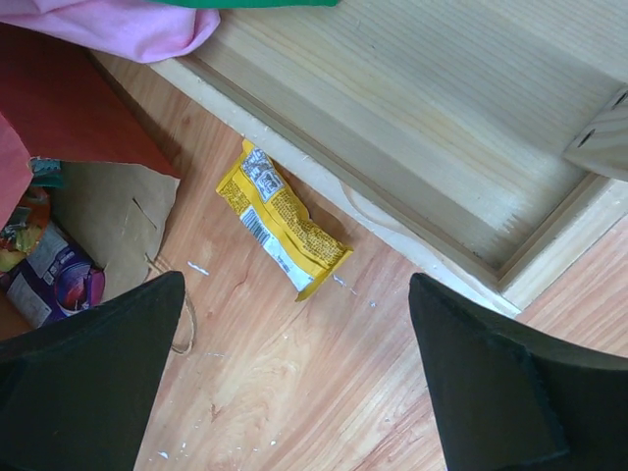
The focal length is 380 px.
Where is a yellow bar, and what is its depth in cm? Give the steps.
Location: (280, 221)
Edges: (230, 169), (326, 278)
Size in the image = √((326 - 230)² + (278 - 169)²) = 145 px
True size ≈ 11.9 cm
Depth = focal length × true size / size in the image = 380 × 11.9 / 145 = 31.2 cm
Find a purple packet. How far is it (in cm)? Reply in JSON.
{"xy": [54, 285], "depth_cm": 41.5}
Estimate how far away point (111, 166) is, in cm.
37.3
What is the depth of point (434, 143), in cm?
25.3
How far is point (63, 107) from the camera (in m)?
0.252
